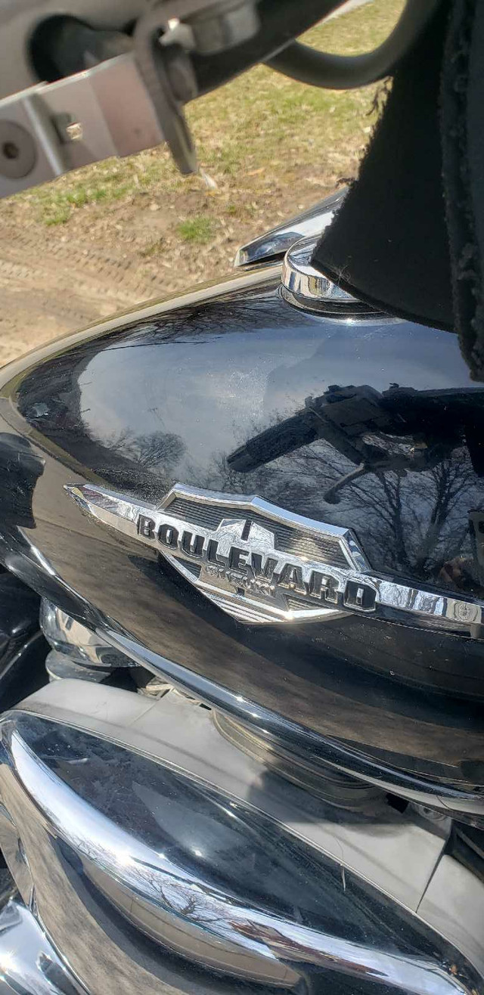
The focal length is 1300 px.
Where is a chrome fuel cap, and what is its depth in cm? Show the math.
Pixel: (316, 285)
Endpoints: (283, 257), (367, 317)
Size in pixels = √((367 − 283)² + (317 − 257)²) = 103 px
True size ≈ 6.5 cm
Distance from the camera = focal length × true size / size in pixels = 1300 × 6.5 / 103 = 82.0 cm
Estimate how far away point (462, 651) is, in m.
0.745
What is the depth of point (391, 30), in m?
0.642
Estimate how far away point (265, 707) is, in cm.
84.4
